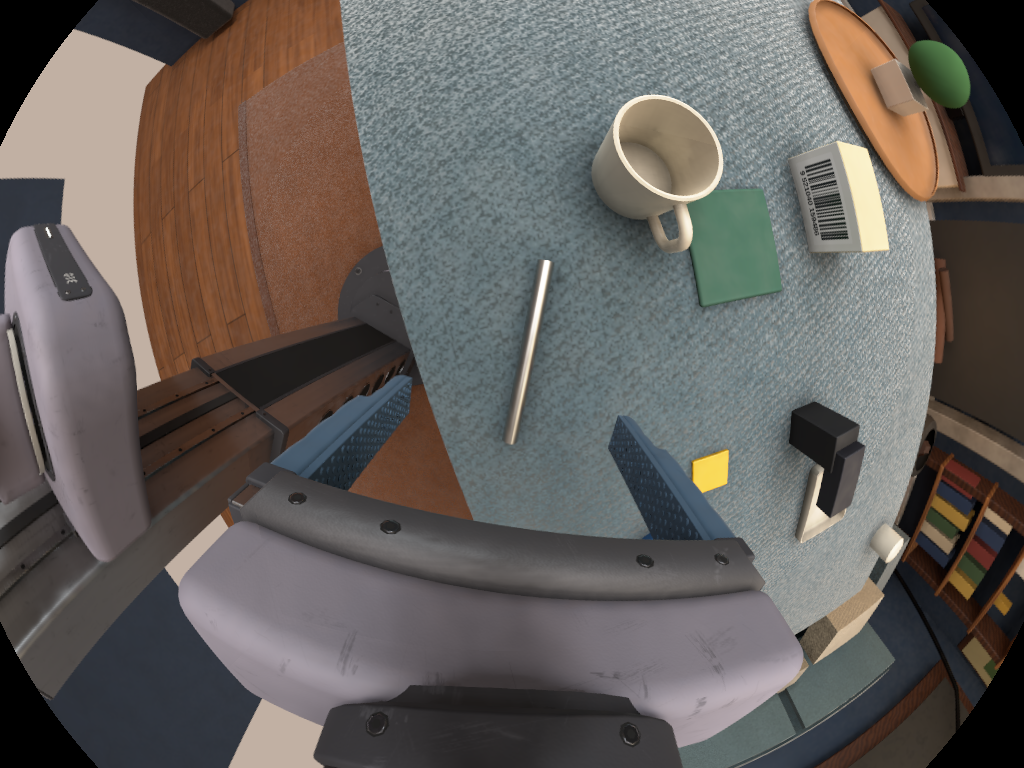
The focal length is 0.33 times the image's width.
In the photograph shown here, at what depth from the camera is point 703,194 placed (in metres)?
0.193

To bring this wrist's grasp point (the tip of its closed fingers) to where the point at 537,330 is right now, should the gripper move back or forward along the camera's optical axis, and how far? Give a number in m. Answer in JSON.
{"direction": "forward", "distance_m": 0.099}

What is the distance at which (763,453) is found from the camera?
1.161 ft

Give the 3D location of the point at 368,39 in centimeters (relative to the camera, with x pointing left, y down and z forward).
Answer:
(16.8, -40.3, 22.4)

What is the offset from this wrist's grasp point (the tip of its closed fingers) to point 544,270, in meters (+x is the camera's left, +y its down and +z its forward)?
(-0.028, -0.120, 0.083)

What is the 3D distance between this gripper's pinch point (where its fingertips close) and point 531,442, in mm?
154

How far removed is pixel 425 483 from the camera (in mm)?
1251

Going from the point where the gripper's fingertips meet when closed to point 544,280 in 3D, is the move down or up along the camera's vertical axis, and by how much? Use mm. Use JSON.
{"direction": "up", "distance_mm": 111}

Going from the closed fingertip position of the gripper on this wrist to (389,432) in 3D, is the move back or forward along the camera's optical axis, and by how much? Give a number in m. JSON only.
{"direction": "back", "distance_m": 0.036}

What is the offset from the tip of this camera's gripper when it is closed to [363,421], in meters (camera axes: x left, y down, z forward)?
(0.063, -0.003, -0.074)

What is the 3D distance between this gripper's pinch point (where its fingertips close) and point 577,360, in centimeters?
14.2

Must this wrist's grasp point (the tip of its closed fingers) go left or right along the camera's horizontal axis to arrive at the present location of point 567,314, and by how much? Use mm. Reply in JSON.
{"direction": "right", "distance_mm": 52}

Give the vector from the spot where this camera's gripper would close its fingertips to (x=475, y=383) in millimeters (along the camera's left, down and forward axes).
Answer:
(37, -19, 130)

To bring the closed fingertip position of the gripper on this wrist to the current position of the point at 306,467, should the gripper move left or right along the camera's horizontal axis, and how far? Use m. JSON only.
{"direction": "left", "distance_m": 0.067}

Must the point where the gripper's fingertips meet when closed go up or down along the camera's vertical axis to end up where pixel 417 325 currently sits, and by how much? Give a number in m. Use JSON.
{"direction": "up", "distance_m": 0.076}

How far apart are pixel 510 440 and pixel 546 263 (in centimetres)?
17.3

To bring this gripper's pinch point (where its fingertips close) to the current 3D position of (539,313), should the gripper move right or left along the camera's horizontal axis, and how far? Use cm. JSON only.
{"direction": "right", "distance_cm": 2.4}

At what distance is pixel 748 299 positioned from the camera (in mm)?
303
